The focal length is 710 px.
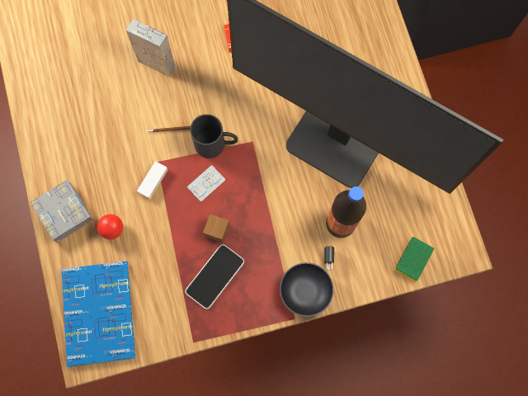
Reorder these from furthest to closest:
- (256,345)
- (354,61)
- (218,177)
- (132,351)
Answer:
(256,345)
(218,177)
(132,351)
(354,61)

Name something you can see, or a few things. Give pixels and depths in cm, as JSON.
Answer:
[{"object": "phone", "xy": [214, 276], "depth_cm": 176.1}]

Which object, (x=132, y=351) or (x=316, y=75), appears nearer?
(x=316, y=75)

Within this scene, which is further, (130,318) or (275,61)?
(130,318)

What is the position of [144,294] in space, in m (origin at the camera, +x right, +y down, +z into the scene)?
(-0.295, 0.238, 1.759)

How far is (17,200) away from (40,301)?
391mm

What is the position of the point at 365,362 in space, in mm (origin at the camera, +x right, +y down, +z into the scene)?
(359, 579, 2504)

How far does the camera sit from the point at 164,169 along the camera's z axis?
181.4 centimetres

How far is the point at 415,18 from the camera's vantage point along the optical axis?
2498mm

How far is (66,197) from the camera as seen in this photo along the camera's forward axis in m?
1.779

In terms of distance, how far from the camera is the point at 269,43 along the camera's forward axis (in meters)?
1.530

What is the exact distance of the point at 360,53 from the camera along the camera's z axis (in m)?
1.922

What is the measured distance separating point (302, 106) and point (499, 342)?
4.285 feet

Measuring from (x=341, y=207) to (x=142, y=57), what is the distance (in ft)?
2.237

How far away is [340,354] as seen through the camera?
2.510 meters

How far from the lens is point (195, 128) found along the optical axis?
180.1 centimetres

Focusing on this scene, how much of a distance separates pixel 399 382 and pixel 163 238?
44.98 inches

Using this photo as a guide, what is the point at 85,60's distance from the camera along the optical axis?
1.913m
